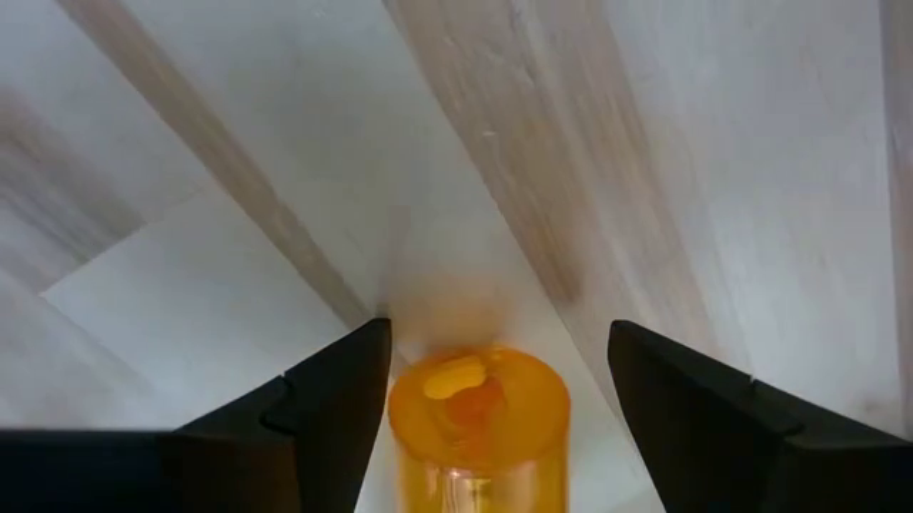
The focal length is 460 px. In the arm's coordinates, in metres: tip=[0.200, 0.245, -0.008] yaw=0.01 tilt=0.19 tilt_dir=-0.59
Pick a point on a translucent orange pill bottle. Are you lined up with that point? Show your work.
Translucent orange pill bottle: at (478, 406)
Where the gripper would land: (500, 336)
Error right in the image ≈ -0.008 m
Error up in the image ≈ -0.006 m
Image right, in the arm's axes = (cos(yaw), sin(yaw)) = (cos(0.01), sin(0.01)) = (1.000, 0.010)
Image up, in the arm's axes = (-sin(yaw), cos(yaw)) = (-0.010, 1.000)
Move = error right × image right + error up × image up = -0.008 × (1.000, 0.010) + (-0.006) × (-0.010, 1.000) = (-0.008, -0.006) m
Target = tip + move = (0.200, 0.245) + (-0.008, -0.006) = (0.192, 0.239) m
Distance to move = √((-0.008)² + (-0.006)²) = 0.010 m
Lined up (within 0.02 m)? 0.010 < 0.02, so yes
